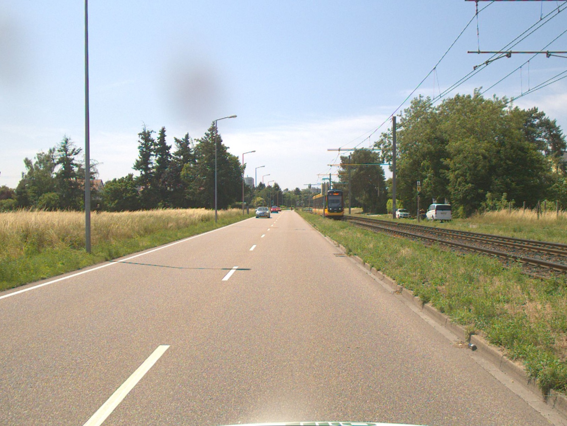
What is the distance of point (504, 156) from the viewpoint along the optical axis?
185ft

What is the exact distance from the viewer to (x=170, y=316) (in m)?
8.22

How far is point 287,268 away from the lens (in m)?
14.8

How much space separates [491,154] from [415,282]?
5251 cm

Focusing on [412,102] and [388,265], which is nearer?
[388,265]

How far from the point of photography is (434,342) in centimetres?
662

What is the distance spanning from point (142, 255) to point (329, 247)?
773cm

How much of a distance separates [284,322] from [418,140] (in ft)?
232

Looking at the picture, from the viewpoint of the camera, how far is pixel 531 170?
195ft

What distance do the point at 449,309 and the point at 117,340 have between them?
4.39m

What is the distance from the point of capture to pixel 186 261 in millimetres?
16622

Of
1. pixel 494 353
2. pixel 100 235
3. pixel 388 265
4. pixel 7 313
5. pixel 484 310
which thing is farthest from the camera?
pixel 100 235

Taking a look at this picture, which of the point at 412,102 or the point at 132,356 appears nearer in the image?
the point at 132,356

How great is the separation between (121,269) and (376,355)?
9658 mm

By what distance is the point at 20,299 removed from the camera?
9610 millimetres

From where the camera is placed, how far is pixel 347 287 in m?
11.3

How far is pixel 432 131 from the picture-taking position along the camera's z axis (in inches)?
2664

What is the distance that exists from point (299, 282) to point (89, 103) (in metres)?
9.45

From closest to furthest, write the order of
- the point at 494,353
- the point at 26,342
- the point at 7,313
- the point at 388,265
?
the point at 494,353, the point at 26,342, the point at 7,313, the point at 388,265

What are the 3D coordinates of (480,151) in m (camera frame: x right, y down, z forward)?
(19.05, -5.69, 54.79)

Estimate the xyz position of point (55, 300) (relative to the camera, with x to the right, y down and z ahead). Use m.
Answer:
(-3.79, 1.38, 9.64)

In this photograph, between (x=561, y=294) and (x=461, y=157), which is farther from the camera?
(x=461, y=157)

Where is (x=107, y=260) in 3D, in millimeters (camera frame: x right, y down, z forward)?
(-5171, 1320, 17041)
